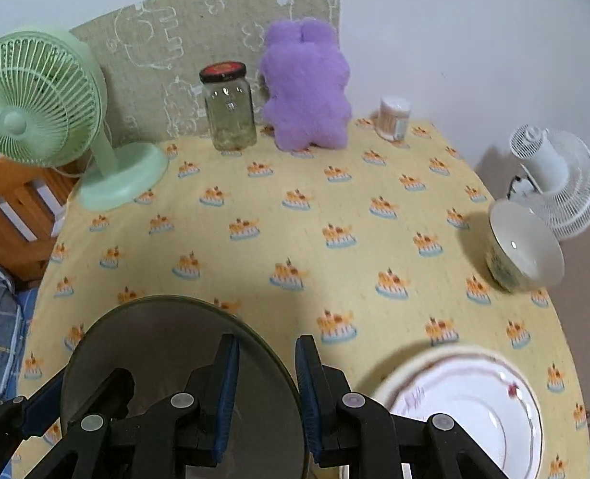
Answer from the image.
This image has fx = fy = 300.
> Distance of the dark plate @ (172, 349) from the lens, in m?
approx. 0.125 meters
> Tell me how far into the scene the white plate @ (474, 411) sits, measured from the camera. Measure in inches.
approx. 7.7 inches
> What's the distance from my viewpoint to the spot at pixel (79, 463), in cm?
approx. 4.0 centimeters
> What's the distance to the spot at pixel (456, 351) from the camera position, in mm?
approx. 219 millimeters
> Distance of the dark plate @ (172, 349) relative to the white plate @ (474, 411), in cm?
approx. 25.4 centimeters
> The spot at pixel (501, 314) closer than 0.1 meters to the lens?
no
